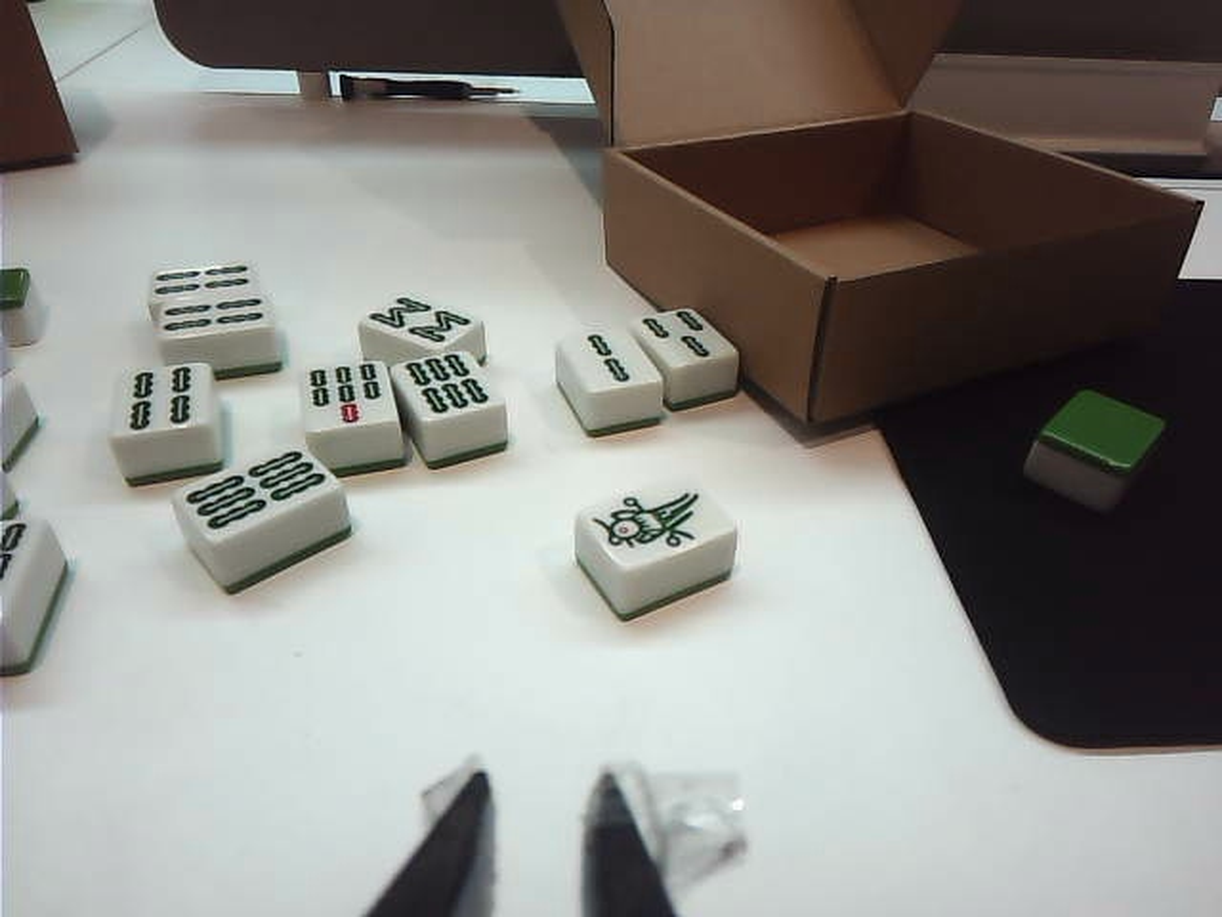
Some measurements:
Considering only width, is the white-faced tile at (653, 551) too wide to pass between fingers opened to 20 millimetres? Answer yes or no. Yes.
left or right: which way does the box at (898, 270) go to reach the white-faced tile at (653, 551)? left
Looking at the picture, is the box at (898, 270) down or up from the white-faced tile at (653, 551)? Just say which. up
